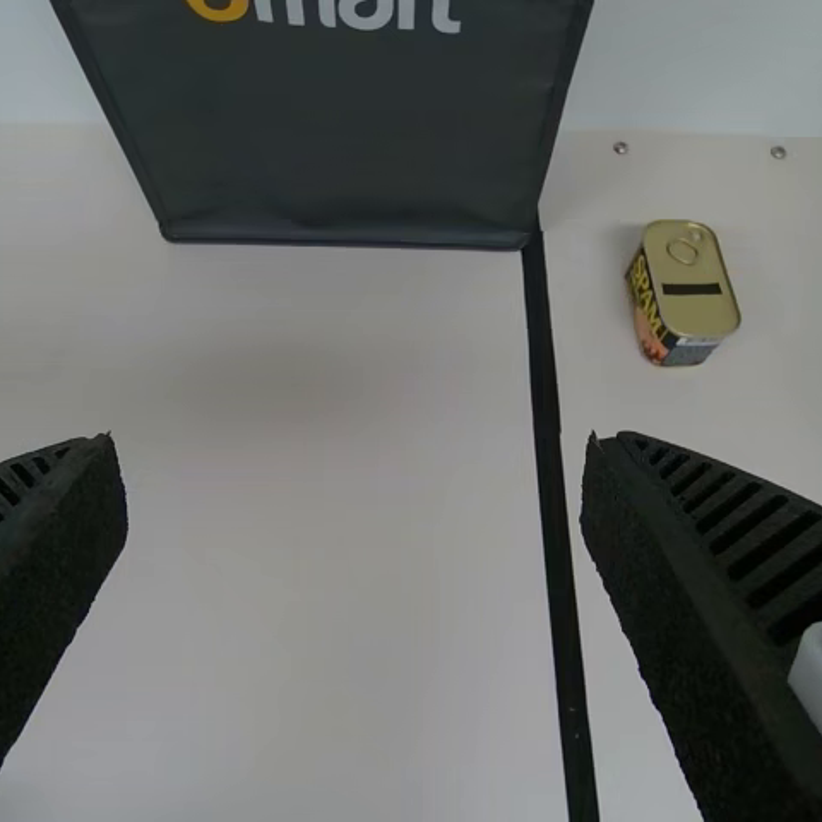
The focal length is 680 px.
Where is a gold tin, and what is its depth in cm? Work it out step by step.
Pixel: (680, 286)
Opposite edges: (660, 221), (699, 361)
Size in pixels = sqrt((699 - 660)^2 + (361 - 221)^2) = 145 px
Physical size: about 10.6 cm
Distance from the camera = focal length * physical size / size in pixels = 680 * 10.6 / 145 = 49.7 cm
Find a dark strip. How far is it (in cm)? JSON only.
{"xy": [535, 283], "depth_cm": 52.7}
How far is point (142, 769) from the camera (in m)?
0.38
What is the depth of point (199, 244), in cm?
53.3
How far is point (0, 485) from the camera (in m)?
0.10
